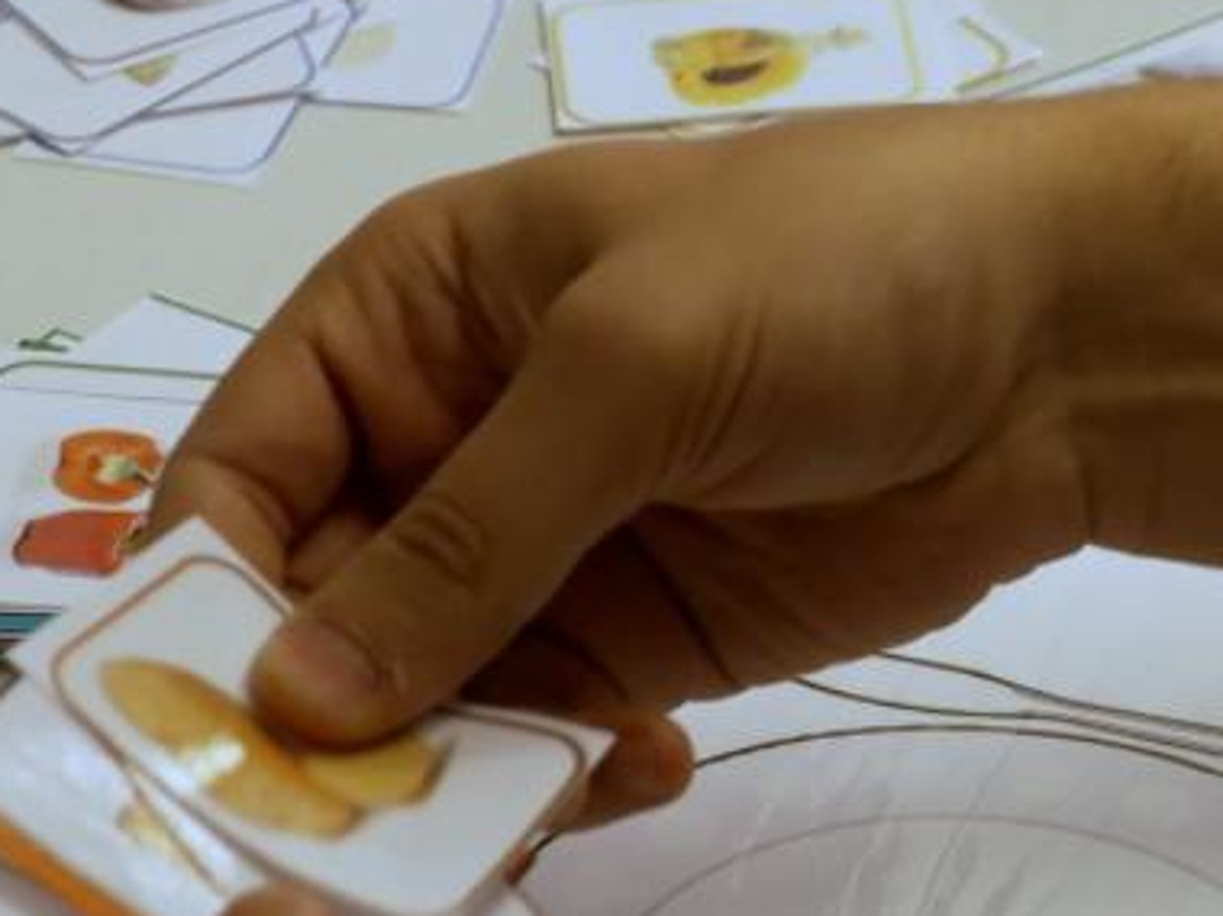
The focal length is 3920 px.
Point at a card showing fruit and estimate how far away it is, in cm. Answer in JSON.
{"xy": [282, 788], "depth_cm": 51.5}
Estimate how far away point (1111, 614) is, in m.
0.62
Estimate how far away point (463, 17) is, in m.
0.76
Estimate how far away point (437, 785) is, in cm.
52.5
